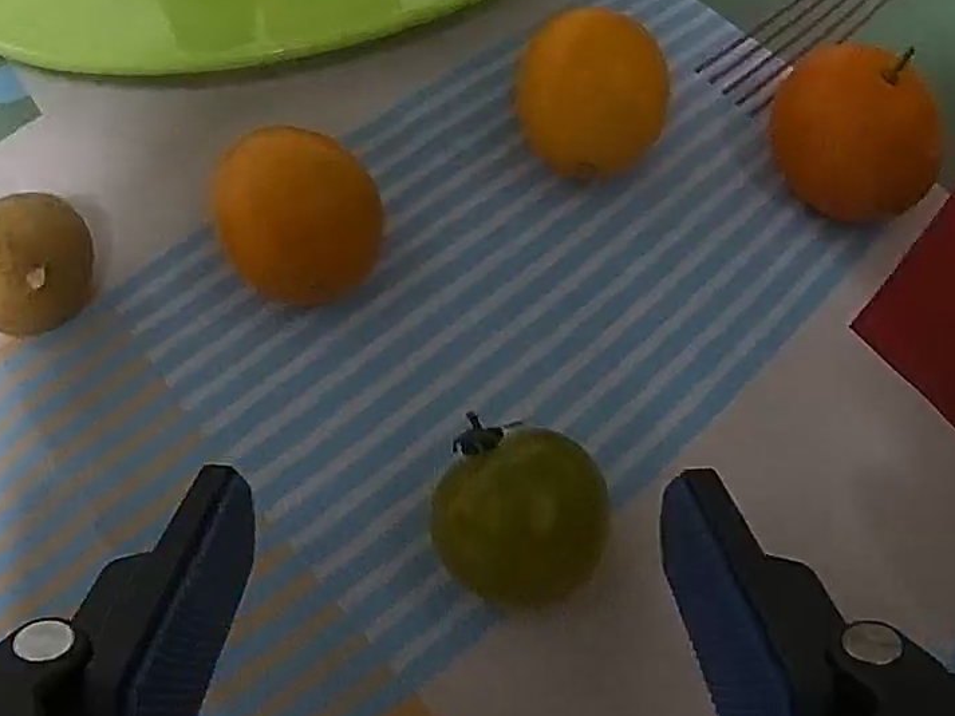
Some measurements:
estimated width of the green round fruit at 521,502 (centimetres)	2.7
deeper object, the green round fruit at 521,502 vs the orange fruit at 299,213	orange fruit
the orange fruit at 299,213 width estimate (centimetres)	3.1
